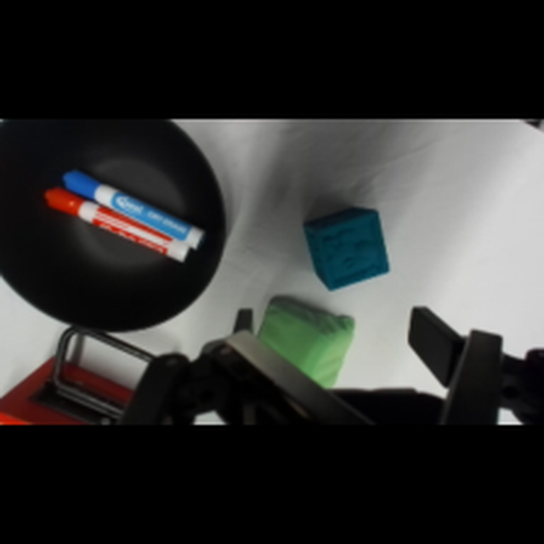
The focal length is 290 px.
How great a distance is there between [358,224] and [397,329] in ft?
0.485

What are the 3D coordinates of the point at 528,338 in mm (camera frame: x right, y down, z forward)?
(299, 74, 344)

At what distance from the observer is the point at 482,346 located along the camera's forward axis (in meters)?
0.096

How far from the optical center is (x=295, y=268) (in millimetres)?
300

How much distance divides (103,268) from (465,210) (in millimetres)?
360

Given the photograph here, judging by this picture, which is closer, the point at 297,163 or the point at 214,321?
the point at 297,163

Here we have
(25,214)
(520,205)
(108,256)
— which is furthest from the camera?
(520,205)

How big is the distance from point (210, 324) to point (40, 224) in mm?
171

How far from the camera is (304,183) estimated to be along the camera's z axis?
27.9cm

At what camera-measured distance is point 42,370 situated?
275 mm

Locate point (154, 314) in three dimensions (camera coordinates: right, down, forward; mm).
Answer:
(-99, 32, 245)

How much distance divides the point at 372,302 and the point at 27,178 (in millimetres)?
330

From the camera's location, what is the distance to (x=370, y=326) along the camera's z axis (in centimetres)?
32.4

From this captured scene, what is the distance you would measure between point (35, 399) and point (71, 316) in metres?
0.081

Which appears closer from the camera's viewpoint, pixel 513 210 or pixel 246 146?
pixel 246 146

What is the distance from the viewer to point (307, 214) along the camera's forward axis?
0.941 feet

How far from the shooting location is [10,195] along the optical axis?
226mm

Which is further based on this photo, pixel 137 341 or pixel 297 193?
pixel 137 341

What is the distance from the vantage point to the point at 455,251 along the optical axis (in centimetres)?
30.9

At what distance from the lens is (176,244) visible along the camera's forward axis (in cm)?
26.2

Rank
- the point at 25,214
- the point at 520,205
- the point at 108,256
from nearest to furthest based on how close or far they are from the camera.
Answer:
the point at 25,214 < the point at 108,256 < the point at 520,205

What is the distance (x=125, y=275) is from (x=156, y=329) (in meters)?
0.064

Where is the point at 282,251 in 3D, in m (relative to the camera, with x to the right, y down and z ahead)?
(0.010, -0.025, 0.294)
